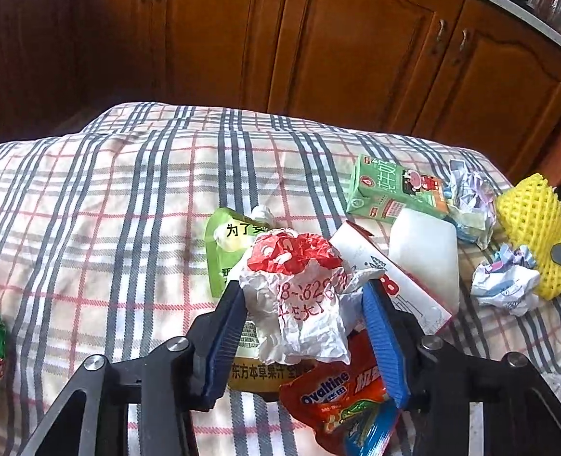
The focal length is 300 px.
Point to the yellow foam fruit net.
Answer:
(536, 228)

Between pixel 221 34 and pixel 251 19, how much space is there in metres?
0.111

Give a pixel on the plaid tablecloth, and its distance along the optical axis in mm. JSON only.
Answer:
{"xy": [108, 194], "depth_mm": 229}

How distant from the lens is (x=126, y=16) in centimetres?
73.5

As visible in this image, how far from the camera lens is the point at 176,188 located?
0.788 ft

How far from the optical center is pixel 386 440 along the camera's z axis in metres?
0.122

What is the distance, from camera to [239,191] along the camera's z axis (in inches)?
9.77

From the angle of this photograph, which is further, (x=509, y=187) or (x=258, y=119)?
(x=258, y=119)

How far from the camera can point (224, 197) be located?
0.242m

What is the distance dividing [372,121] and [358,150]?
60.7cm

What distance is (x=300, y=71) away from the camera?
0.779 m

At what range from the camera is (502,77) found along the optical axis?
1.901 ft

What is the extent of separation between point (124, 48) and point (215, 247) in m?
1.069

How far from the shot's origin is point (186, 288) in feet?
0.609

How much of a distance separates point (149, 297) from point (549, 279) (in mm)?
322

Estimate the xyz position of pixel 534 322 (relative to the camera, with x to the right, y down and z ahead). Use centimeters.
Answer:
(22.8, 9.2, 18.6)

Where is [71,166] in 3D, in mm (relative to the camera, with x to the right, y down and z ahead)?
(-215, -58, 243)

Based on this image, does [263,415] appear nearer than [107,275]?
Yes

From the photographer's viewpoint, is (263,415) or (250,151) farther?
(250,151)
